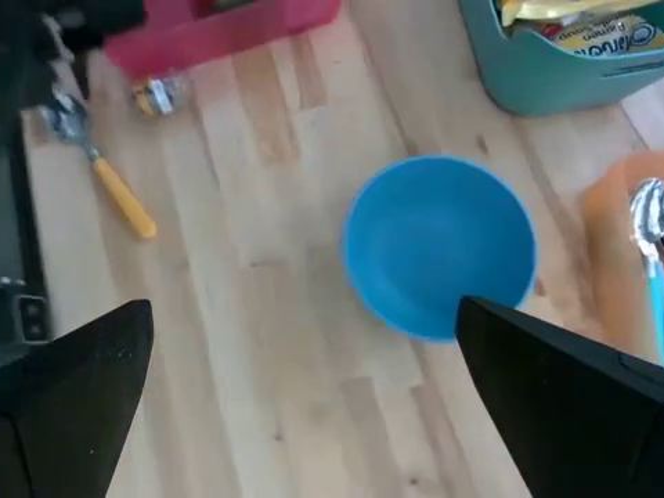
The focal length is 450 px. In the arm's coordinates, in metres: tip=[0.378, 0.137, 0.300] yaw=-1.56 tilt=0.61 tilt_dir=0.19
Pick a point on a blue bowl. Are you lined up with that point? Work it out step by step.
Blue bowl: at (439, 242)
Going straight down, the gripper lands at: (327, 346)
Gap right in the image: about 0.104 m
Gap up in the image: about 0.092 m
Image right, in the arm's axes = (cos(yaw), sin(yaw)) = (cos(-1.56), sin(-1.56)) = (0.011, -1.000)
Image up, in the arm's axes = (-sin(yaw), cos(yaw)) = (1.000, 0.011)
Move = gap right * image right + gap up * image up = 0.104 * (0.011, -1.000) + 0.092 * (1.000, 0.011) = (0.093, -0.103) m
Goal = tip + move = (0.378, 0.137) + (0.093, -0.103) = (0.471, 0.034) m
Distance to move = sqrt(0.093^2 + (-0.103)^2) = 0.139 m
Lined up (within 0.02 m)? 0.139 >= 0.02, so no
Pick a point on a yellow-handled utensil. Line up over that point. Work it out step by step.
Yellow-handled utensil: at (64, 112)
Going straight down, the gripper lands at: (327, 346)
Gap right in the image: about -0.258 m
Gap up in the image: about 0.227 m
Image right, in the arm's axes = (cos(yaw), sin(yaw)) = (cos(-1.56), sin(-1.56)) = (0.011, -1.000)
Image up, in the arm's axes = (-sin(yaw), cos(yaw)) = (1.000, 0.011)
Move = gap right * image right + gap up * image up = -0.258 * (0.011, -1.000) + 0.227 * (1.000, 0.011) = (0.224, 0.260) m
Goal = tip + move = (0.378, 0.137) + (0.224, 0.260) = (0.602, 0.397) m
Distance to move = sqrt(0.224^2 + 0.260^2) = 0.343 m
Already lined up (within 0.02 m)? 0.343 >= 0.02, so no
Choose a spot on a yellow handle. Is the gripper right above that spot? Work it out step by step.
Yellow handle: at (132, 208)
Going straight down, the gripper lands at: (327, 346)
Gap right in the image: about -0.186 m
Gap up in the image: about 0.129 m
Image right, in the arm's axes = (cos(yaw), sin(yaw)) = (cos(-1.56), sin(-1.56)) = (0.011, -1.000)
Image up, in the arm's axes = (-sin(yaw), cos(yaw)) = (1.000, 0.011)
Move = gap right * image right + gap up * image up = -0.186 * (0.011, -1.000) + 0.129 * (1.000, 0.011) = (0.127, 0.187) m
Goal = tip + move = (0.378, 0.137) + (0.127, 0.187) = (0.505, 0.324) m
Distance to move = sqrt(0.127^2 + 0.187^2) = 0.226 m
Lined up (within 0.02 m)? 0.226 >= 0.02, so no
